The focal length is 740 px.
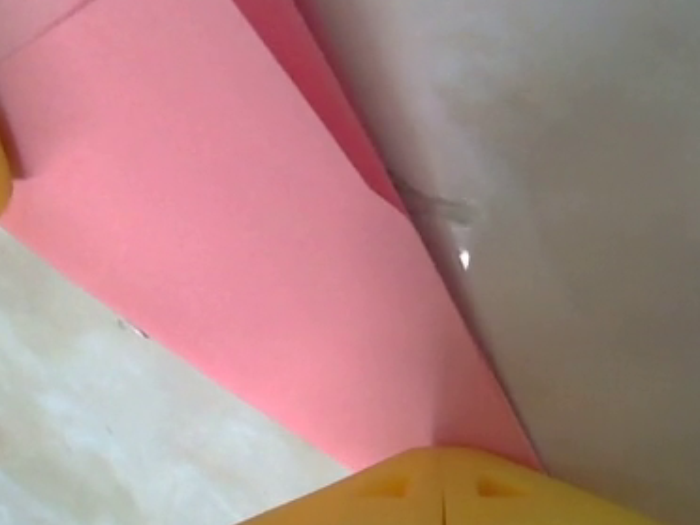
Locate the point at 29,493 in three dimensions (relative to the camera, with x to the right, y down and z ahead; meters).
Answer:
(-0.067, 0.049, 0.169)

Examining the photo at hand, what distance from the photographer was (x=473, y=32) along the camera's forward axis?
0.205 feet

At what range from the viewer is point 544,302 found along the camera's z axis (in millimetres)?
72

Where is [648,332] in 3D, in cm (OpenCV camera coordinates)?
(2.8, 0.7, 6.7)

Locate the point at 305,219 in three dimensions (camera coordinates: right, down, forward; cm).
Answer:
(-0.5, -0.5, 8.5)

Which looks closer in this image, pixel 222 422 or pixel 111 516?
pixel 222 422

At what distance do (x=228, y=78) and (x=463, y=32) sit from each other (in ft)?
0.095

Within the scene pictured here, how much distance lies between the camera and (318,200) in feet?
0.269

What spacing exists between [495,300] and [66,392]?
3.58 inches

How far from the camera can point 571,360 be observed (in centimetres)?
7.4

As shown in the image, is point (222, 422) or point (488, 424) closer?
point (488, 424)

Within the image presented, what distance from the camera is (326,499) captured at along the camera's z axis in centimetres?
7.9

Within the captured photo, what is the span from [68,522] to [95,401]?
46 mm

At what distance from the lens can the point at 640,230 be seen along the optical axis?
0.063 m

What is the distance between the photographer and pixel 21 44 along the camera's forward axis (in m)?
0.097

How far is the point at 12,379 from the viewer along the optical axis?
147 mm

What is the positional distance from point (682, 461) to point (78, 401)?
4.06 inches

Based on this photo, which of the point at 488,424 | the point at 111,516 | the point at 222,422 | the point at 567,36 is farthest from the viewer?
the point at 111,516

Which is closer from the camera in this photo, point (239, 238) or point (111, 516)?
point (239, 238)

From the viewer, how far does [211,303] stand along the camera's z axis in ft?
0.334

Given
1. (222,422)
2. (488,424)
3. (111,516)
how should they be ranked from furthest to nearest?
(111,516) > (222,422) > (488,424)
